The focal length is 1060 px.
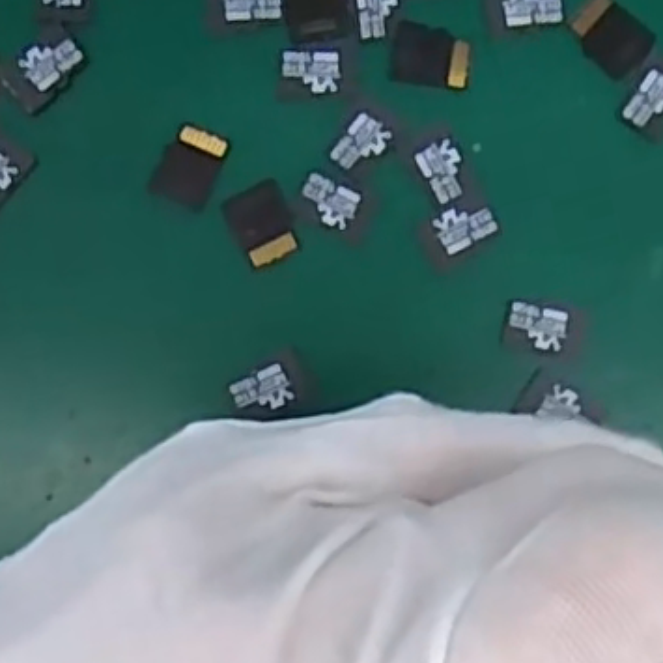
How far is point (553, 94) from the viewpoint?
21.3 centimetres

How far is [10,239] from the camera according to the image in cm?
20.3

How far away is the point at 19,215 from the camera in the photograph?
0.20m

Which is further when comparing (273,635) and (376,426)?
(376,426)

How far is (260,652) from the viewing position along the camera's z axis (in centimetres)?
11.9

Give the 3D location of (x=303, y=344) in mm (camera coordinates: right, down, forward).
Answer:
(-6, 3, 202)

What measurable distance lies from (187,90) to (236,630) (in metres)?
0.12

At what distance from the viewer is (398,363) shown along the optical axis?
20.3 centimetres

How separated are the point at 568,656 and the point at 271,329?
103mm

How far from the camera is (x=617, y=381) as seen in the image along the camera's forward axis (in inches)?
8.11

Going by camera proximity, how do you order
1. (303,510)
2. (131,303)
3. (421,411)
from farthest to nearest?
1. (131,303)
2. (421,411)
3. (303,510)

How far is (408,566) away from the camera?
0.422 feet

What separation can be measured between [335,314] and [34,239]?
60mm

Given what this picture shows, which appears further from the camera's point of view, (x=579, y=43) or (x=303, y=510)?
(x=579, y=43)

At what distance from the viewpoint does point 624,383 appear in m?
0.21

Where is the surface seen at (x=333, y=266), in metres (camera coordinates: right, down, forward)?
(0.000, -0.012, 0.205)

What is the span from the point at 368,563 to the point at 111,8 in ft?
0.43

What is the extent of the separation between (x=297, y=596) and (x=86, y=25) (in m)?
0.13

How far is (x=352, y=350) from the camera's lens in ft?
0.67

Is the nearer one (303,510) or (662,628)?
(662,628)

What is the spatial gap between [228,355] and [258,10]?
6.7 centimetres

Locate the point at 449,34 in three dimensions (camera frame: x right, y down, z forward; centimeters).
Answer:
(2.2, -5.6, 21.2)

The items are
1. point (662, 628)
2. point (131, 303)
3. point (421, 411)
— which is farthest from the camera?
point (131, 303)
